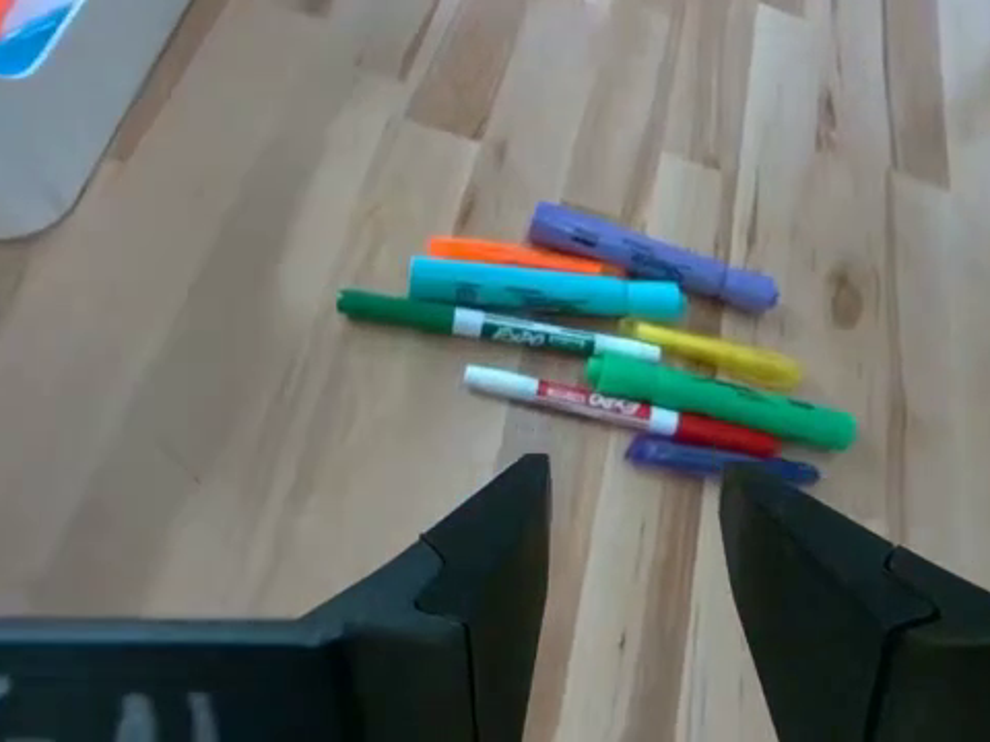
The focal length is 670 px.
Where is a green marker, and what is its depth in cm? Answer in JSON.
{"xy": [621, 378], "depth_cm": 28.0}
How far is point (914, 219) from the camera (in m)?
0.373
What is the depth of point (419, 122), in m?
0.317
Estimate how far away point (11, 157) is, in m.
0.223
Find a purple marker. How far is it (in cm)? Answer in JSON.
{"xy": [568, 229], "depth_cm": 29.8}
